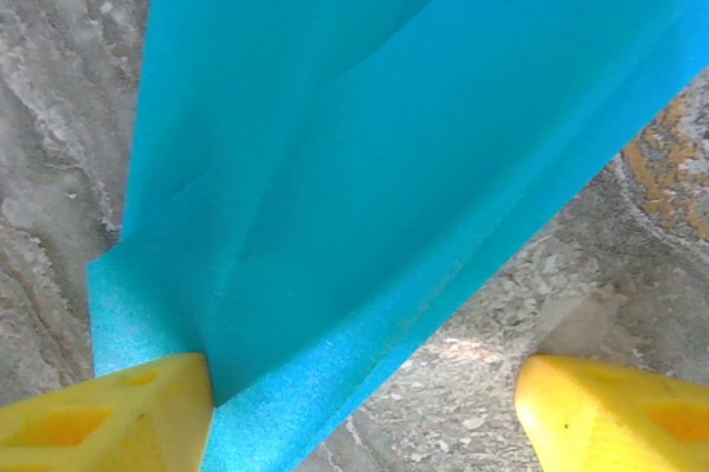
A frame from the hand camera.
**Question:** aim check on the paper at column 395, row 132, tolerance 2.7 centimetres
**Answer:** No.

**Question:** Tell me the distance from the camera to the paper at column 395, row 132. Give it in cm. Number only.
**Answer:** 7.3

